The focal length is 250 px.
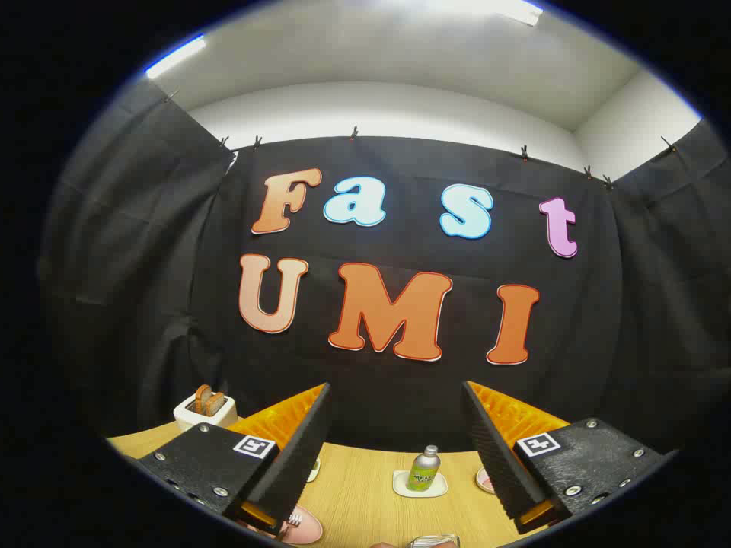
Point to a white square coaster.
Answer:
(400, 488)

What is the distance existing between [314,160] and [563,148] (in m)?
1.706

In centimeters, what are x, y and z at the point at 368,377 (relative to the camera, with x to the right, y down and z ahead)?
(0.0, 37.1, 72.6)

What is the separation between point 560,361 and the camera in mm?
620

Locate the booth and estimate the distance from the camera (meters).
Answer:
[401, 388], 0.699 meters

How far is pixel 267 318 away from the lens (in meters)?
0.835

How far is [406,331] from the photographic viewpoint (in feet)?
2.396

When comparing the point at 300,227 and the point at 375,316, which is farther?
the point at 300,227

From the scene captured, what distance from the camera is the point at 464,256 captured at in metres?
0.755

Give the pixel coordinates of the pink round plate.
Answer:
(301, 527)

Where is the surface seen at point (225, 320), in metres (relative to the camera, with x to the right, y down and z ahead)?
(-0.569, 0.200, 0.872)

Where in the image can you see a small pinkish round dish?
(485, 479)

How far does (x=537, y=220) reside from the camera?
73.9 cm

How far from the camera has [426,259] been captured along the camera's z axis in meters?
0.773

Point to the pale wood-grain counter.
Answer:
(362, 495)

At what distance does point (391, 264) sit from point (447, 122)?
1168mm

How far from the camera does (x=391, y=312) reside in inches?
29.54

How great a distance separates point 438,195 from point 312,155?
0.584 meters

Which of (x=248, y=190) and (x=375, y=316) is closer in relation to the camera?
(x=375, y=316)

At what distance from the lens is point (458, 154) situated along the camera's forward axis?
85.1 centimetres

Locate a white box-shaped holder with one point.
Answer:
[204,414]

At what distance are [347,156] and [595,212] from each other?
3.628 feet
